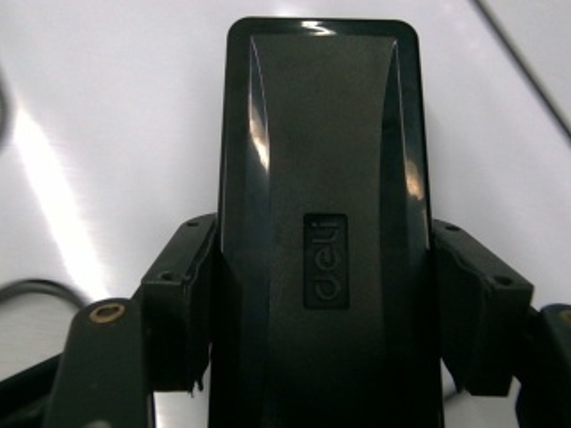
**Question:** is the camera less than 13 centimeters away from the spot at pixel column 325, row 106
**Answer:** Yep.

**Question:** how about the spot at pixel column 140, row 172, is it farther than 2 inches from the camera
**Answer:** Yep.

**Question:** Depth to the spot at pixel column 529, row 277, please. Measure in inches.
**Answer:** ~4.6 inches.

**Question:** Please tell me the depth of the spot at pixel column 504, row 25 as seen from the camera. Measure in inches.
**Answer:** ~5.5 inches.

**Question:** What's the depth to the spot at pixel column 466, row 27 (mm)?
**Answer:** ~137 millimeters.

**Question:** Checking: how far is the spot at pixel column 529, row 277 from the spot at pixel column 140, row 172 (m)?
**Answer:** ~0.123 meters.

